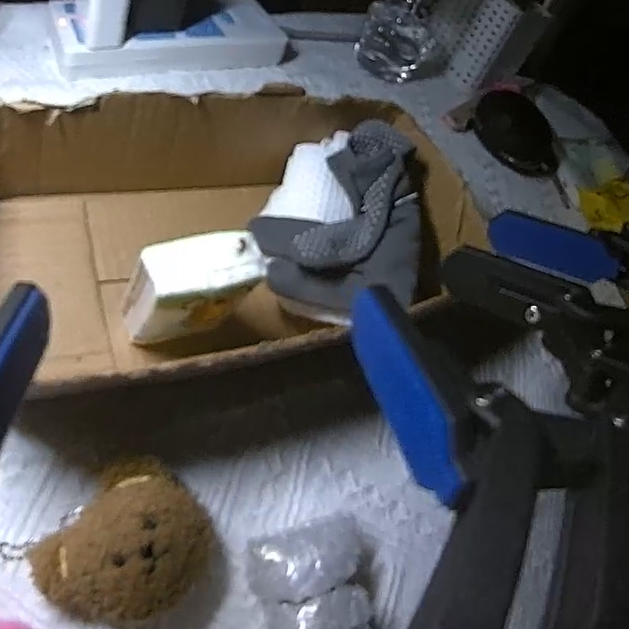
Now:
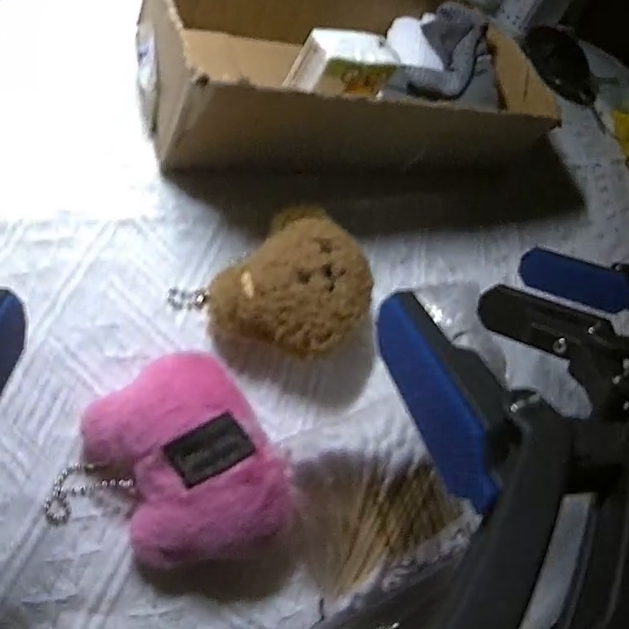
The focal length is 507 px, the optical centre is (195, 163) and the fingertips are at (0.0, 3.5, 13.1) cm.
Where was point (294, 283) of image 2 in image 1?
[107, 567]
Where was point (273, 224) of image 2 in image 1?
[104, 477]
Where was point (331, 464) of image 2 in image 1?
out of view
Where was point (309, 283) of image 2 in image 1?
[124, 566]
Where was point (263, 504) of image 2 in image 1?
out of view
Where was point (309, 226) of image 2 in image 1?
[135, 492]
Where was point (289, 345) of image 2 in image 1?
[107, 619]
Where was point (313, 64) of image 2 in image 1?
[143, 297]
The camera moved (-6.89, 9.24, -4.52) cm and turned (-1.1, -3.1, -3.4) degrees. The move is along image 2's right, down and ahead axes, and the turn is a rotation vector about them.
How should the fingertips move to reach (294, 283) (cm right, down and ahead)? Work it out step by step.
In image 1: (107, 567)
Lens distortion: too large to triangulate
Depth by eye: about 18.4 cm
Right of the camera: about 3.7 cm
Down from the camera: about 4.5 cm
From the fingertips = (right, down, depth) - fingertips = (3.7, 4.5, 18.4) - (0.0, 3.5, 13.1) = (3.7, 1.0, 5.3) cm
Between the fingers? no
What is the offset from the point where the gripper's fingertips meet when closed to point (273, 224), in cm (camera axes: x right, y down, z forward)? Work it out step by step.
In image 1: (104, 477)
Lens distortion: too large to triangulate
Depth by eye: about 22.0 cm
Right of the camera = (x - centre x) * depth / focal length = (273 - 195) * 22.0 / 507 = 3.4 cm
Down from the camera = (y - centre y) * depth / focal length = (224 - 163) * 22.0 / 507 = 2.6 cm
From the fingertips = (right, down, depth) - fingertips = (3.4, 2.6, 22.0) - (0.0, 3.5, 13.1) = (3.4, -0.9, 8.9) cm
Between the fingers? no
